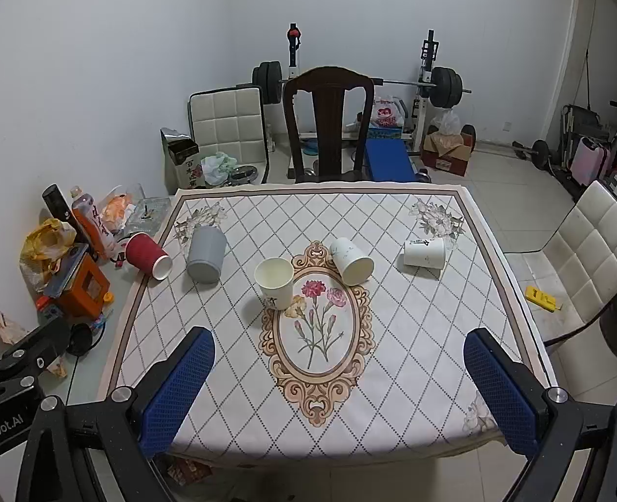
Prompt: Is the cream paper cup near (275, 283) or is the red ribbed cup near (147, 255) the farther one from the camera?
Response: the red ribbed cup

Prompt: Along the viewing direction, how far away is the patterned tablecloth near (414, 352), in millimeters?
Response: approx. 504 millimeters

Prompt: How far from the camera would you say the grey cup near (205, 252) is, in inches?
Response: approx. 23.8 inches

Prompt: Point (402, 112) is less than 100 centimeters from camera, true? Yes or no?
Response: no

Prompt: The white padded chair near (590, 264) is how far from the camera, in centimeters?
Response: approx. 73.1 centimeters

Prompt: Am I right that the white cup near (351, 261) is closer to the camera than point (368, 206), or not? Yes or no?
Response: yes

